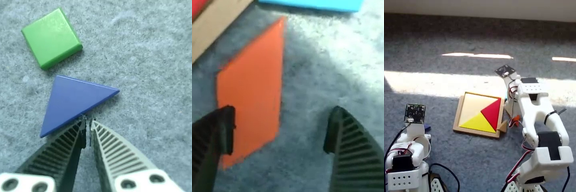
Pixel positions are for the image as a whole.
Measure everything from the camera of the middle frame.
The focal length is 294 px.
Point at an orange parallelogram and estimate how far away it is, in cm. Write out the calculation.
Position in the image: (253, 89)
Opposite edges: (215, 90), (280, 94)
Size in the image = √((280 − 215)² + (94 − 90)²) = 65 px
True size ≈ 2.7 cm
Distance from the camera = focal length × true size / size in the image = 294 × 2.7 / 65 = 12.2 cm
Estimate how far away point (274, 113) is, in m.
0.122
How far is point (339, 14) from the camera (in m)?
0.109
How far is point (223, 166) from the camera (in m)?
0.137
